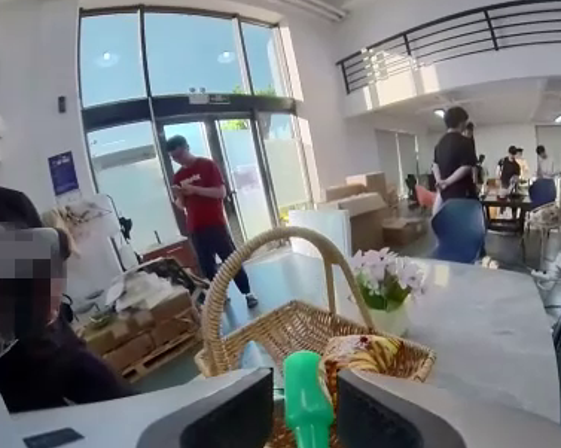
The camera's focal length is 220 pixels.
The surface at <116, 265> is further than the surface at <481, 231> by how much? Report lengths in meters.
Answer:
1.24 metres
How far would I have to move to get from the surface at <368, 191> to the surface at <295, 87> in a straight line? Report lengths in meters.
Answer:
2.39 metres
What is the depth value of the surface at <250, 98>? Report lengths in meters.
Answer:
3.65 metres
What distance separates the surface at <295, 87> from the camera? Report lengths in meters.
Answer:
3.99 metres
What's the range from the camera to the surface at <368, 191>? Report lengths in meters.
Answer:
3.47 metres
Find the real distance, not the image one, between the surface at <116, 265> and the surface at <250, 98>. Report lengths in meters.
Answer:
3.18 metres
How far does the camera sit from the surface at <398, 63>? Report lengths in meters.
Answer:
3.55 metres
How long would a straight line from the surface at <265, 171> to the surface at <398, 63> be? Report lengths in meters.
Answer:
3.26 metres
